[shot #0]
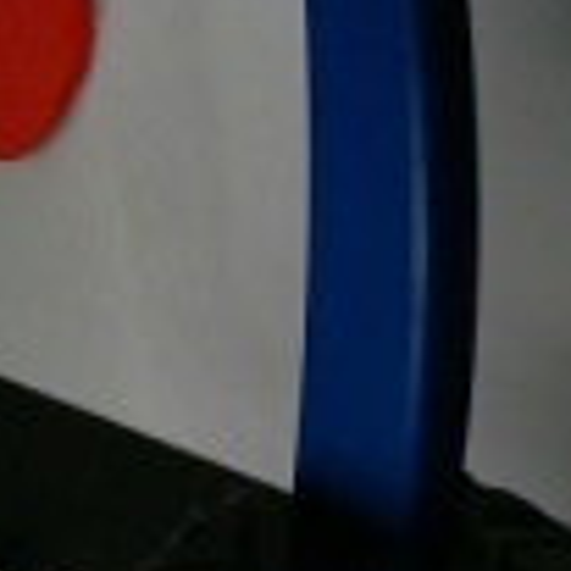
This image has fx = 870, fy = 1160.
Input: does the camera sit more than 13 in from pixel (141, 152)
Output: no
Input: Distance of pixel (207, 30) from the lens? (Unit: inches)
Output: roughly 8.4 in
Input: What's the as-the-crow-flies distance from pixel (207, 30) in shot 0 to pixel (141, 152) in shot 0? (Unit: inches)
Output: roughly 1.6 in
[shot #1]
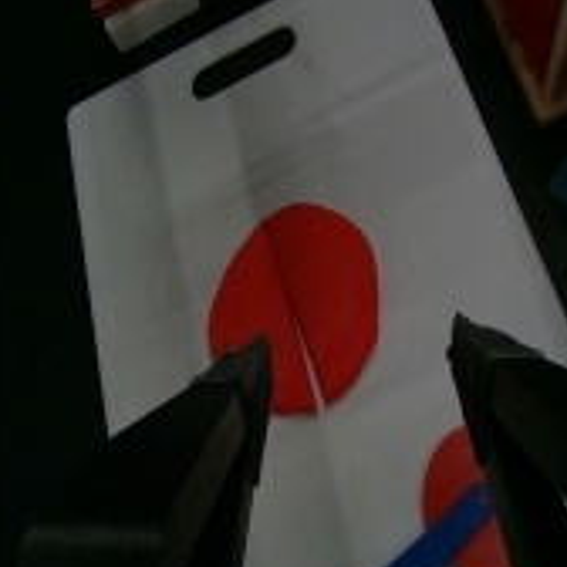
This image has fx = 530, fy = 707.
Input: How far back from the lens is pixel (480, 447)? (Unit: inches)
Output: roughly 4.9 in
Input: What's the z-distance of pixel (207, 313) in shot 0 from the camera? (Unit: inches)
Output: roughly 10.1 in
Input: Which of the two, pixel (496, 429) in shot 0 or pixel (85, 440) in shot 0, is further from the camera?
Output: pixel (85, 440) in shot 0
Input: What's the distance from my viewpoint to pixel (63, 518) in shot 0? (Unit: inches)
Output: roughly 13.9 in
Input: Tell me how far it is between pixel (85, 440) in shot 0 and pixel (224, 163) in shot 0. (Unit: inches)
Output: roughly 5.0 in
